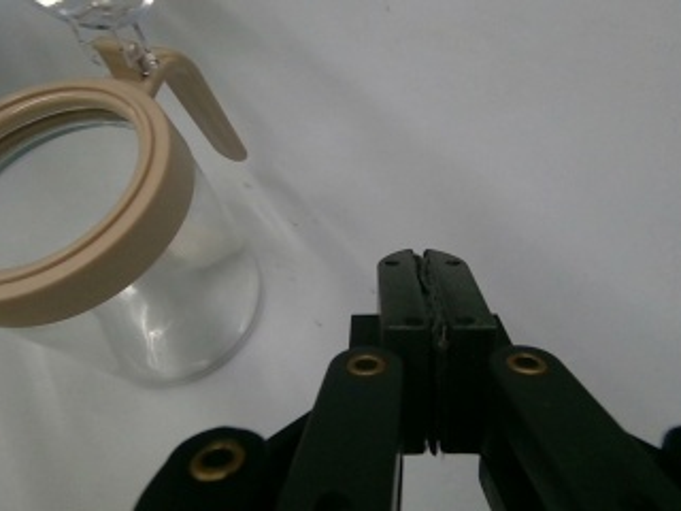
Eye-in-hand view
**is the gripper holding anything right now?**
No, it's empty.

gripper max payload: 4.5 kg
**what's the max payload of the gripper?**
The gripper's max payload is 4.5 kg.

**Checking: how far is the spot at pixel (588, 331) from my camera right now? Reply in plain English.**
About 7.1 inches.

**What's the distance to the spot at pixel (486, 39) from the camera position? Reply in plain English.**
The depth is 10.7 inches.

**Report the depth value at the jar at (90, 245). Reply in plain English.**
Looks like 4.8 inches.

**Which sits further from the lens, the spot at pixel (322, 292) or the spot at pixel (28, 305)? Reply in plain English.**
That's the spot at pixel (322, 292).

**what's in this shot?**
A clear container with a beige rim sits on a white surface to the left of a closed black gripper.

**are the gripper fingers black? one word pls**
Yes

